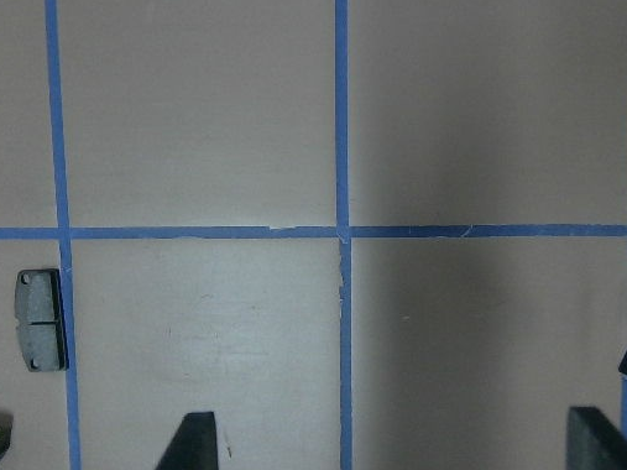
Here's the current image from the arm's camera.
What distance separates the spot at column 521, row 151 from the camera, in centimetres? Approximately 46.0 cm
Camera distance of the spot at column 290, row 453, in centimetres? Approximately 50.8 cm
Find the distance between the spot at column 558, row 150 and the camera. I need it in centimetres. Approximately 45.8 cm
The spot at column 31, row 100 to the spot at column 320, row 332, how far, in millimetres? Approximately 310 mm
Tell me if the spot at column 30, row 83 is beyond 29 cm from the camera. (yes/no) Yes
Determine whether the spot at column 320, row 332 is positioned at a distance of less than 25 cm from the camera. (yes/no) No
